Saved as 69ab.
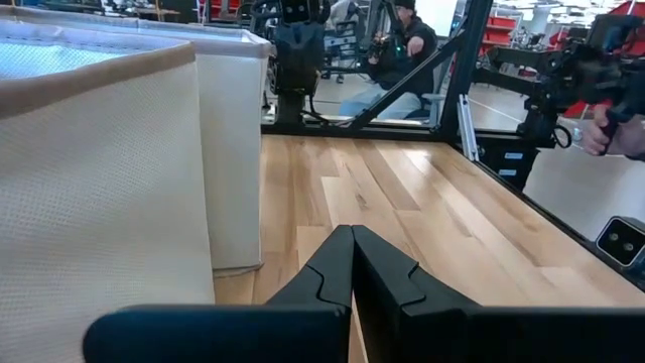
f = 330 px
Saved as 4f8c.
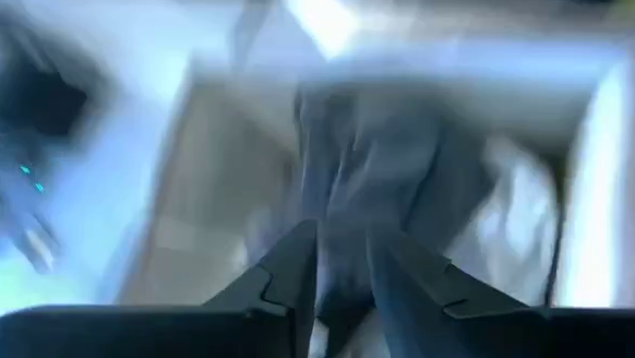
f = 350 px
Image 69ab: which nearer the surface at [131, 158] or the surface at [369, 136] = surface at [131, 158]
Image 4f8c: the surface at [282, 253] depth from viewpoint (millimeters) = 79
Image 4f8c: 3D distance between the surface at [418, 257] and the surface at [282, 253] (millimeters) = 30
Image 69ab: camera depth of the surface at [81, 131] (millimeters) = 115
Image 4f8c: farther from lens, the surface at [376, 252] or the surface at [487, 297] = surface at [376, 252]
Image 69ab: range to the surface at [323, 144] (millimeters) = 690
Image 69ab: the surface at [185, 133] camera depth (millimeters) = 187
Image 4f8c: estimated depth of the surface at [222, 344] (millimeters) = 35
